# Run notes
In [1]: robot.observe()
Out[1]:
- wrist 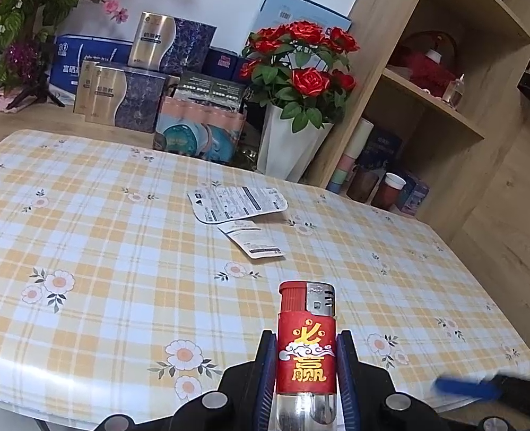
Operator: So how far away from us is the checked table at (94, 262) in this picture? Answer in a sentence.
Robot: The checked table at (94, 262) lies at roughly 0.369m from the camera.
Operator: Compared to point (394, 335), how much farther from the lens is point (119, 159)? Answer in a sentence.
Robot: The depth gap between point (394, 335) and the farther point (119, 159) is 0.181m.
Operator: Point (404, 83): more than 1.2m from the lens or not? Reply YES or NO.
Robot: NO.
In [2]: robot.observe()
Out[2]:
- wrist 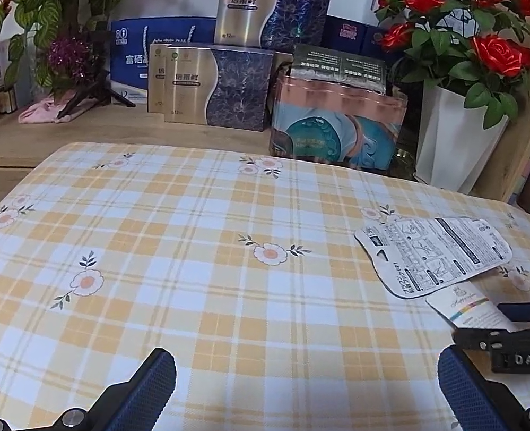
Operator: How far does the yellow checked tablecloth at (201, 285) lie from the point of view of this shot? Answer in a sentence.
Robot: Judging by eye, the yellow checked tablecloth at (201, 285) is 0.259m from the camera.
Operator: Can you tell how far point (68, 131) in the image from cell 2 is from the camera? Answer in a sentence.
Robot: The camera sees point (68, 131) in the image from cell 2 at a depth of 0.606m.
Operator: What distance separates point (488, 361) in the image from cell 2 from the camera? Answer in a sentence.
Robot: Point (488, 361) in the image from cell 2 appears at a camera distance of 0.208m.
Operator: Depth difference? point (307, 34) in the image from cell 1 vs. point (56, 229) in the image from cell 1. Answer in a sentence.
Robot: Point (307, 34) in the image from cell 1 is farther from the camera than point (56, 229) in the image from cell 1 by 0.224m.
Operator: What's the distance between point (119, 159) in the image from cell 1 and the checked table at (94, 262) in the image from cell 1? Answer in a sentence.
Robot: The distance of point (119, 159) in the image from cell 1 from the checked table at (94, 262) in the image from cell 1 is about 0.315m.
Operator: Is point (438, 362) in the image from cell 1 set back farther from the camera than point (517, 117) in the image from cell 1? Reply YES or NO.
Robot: NO.
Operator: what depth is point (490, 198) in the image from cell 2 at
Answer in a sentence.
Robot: Measured from the camera, point (490, 198) in the image from cell 2 is 0.528m away.
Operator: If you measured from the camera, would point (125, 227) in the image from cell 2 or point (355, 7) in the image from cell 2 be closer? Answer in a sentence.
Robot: Checking point (125, 227) in the image from cell 2 against point (355, 7) in the image from cell 2, the one with less depth is point (125, 227) in the image from cell 2.
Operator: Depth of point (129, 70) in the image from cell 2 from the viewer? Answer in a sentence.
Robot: Measured from the camera, point (129, 70) in the image from cell 2 is 0.698m away.
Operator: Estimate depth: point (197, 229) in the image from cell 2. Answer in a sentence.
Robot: Point (197, 229) in the image from cell 2 lies at roughly 0.318m from the camera.
